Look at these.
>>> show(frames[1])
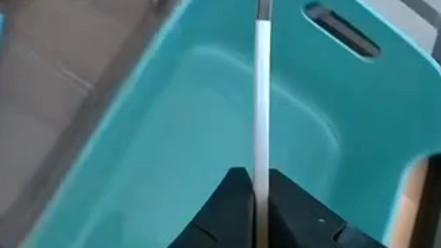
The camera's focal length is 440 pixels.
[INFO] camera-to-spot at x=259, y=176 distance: 95mm
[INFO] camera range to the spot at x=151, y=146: 230mm
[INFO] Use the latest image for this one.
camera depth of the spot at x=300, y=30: 231mm
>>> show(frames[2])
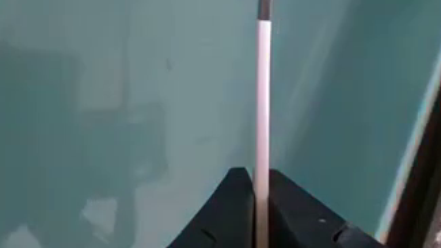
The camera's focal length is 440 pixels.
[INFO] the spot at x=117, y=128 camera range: 147mm
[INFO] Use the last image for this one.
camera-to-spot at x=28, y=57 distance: 134mm
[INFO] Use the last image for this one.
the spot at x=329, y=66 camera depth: 177mm
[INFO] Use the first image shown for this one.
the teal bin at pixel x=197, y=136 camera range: 241mm
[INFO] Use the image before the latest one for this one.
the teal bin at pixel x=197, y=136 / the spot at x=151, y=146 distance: 26mm
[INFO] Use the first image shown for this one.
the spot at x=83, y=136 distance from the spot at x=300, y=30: 124mm
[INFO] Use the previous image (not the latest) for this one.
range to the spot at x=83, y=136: 219mm
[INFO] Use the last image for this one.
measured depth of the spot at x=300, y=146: 174mm
